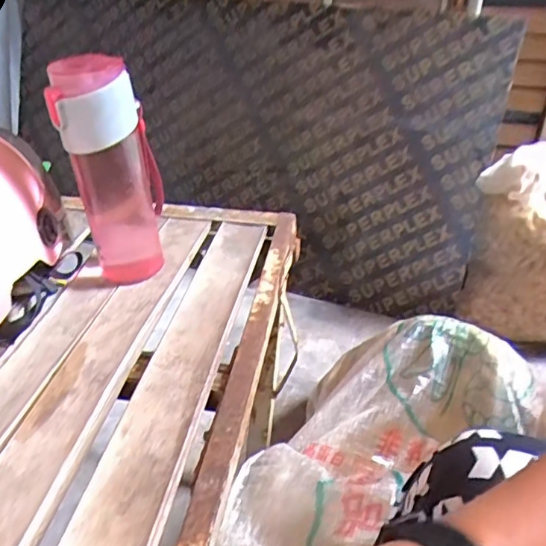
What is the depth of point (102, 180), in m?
0.52
